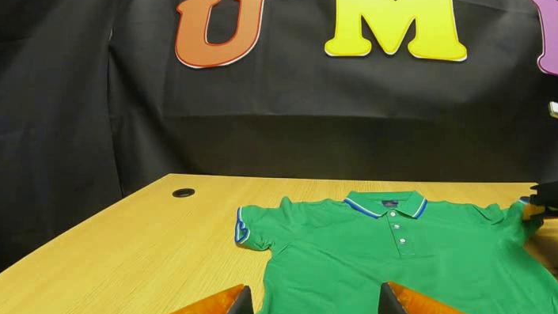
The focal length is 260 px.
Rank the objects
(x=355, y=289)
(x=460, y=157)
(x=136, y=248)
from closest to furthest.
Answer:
(x=355, y=289) → (x=136, y=248) → (x=460, y=157)

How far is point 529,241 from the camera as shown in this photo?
22.7 centimetres

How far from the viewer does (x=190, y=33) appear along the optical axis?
2.033 ft

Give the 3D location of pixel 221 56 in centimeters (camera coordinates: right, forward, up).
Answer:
(-16.0, 60.8, 29.7)

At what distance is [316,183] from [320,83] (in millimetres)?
267

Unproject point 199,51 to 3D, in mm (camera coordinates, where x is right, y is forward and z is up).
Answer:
(-228, 622, 327)

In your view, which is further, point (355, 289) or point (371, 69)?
point (371, 69)

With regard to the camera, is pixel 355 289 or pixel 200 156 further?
pixel 200 156

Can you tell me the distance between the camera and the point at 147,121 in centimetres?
71.1

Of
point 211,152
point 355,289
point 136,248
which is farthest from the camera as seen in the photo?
point 211,152

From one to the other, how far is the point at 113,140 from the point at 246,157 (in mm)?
510

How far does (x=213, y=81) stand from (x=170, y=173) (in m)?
0.336

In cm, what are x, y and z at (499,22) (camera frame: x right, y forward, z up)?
(56.4, 39.3, 44.9)

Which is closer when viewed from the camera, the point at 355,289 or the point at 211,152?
the point at 355,289

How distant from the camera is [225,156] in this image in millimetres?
661

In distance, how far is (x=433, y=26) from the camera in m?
0.452

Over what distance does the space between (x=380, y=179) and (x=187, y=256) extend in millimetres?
463

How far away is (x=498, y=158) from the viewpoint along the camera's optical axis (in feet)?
1.553

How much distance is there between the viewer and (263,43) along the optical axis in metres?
0.576

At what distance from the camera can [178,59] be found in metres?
0.643

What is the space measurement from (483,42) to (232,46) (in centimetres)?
65.3

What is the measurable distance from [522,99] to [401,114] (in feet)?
1.224

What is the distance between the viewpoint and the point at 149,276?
27.3cm
